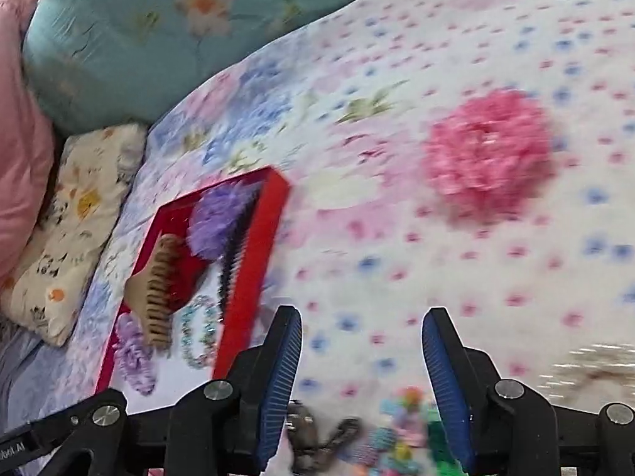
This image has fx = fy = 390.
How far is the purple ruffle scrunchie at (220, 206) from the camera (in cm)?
37.6
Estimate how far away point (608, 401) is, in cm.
12.6
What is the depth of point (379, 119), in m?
0.352
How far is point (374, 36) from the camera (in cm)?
40.6
